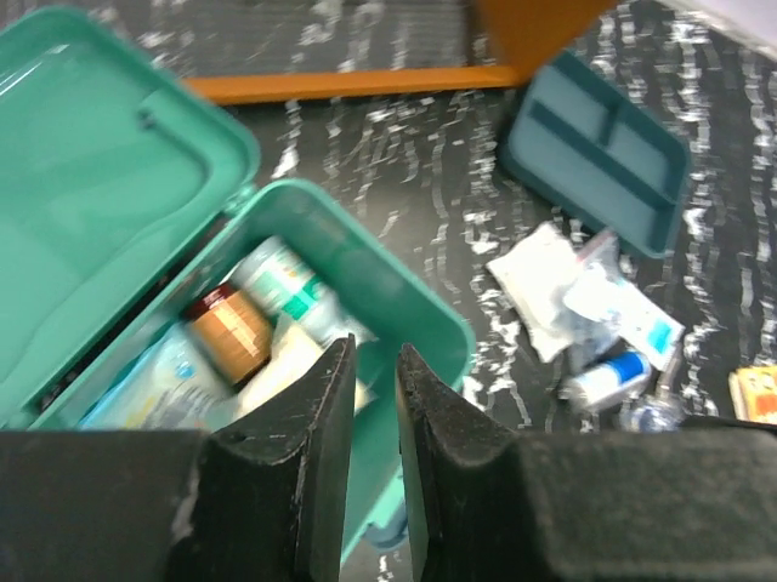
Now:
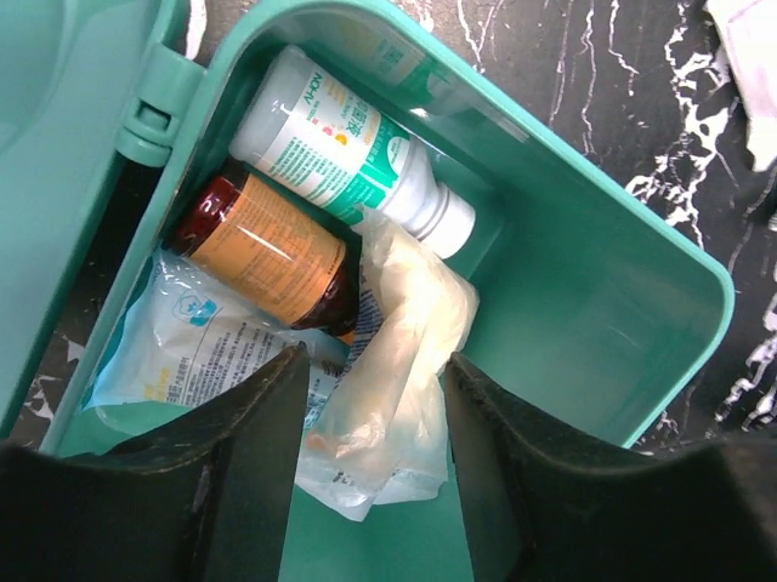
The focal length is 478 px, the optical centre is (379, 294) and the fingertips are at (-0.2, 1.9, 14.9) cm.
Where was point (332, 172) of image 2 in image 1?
[282, 290]
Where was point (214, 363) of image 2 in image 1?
[184, 399]
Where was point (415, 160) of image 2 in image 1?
[329, 295]
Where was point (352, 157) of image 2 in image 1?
[294, 284]
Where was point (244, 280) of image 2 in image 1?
[220, 341]
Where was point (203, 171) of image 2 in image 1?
[210, 281]
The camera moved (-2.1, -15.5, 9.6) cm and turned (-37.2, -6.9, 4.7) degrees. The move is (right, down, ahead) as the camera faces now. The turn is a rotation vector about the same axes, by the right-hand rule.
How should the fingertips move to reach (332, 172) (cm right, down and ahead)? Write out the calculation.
In image 1: (282, 290)
Lens distortion: small
Without the rotation = (282, 290) rotated by (37.2, 6.9, -4.7) degrees = (311, -62)
Parallax in y = -62 - 172 = -234 px
Pixels from centre = -62 - 294 = -356 px
Depth = (focal length × move down - pixels from centre × move ahead) / parallax = (478 × (-15.5) - (-356) × 9.6) / (-234) = (-7409 - (-3417.6)) / (-234) = -3991.4 / (-234) = 17.1 cm
Right of the camera = (x - centre x) × depth / focal length = (332 - 379) × 17.1 / 478 = -1.7 cm
Down from the camera = (y - centre y) × depth / focal length = (172 - 294) × 17.1 / 478 = -4.4 cm
Offset = (right, down, depth) - fingertips = (-1.7, -4.4, 17.1) - (-0.2, 1.9, 14.9) = (-1.5, -6.3, 2.2) cm
Between the fingers? no
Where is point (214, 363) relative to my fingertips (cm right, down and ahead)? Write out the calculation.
In image 1: (184, 399)
Lens distortion: small
Without the rotation = (184, 399) rotated by (37.2, 6.9, -4.7) degrees = (236, 90)
Parallax in y = 90 - 363 = -273 px
Pixels from centre = 90 - 294 = -204 px
Depth = (focal length × move down - pixels from centre × move ahead) / parallax = (478 × (-15.5) - (-204) × 9.6) / (-273) = (-7409 - (-1958.4)) / (-273) = -5450.6 / (-273) = 20.0 cm
Right of the camera = (x - centre x) × depth / focal length = (214 - 379) × 20.0 / 478 = -6.9 cm
Down from the camera = (y - centre y) × depth / focal length = (363 - 294) × 20.0 / 478 = 2.9 cm
Offset = (right, down, depth) - fingertips = (-6.9, 2.9, 20.0) - (-0.2, 1.9, 14.9) = (-6.7, 1.0, 5.1) cm
Between the fingers? no
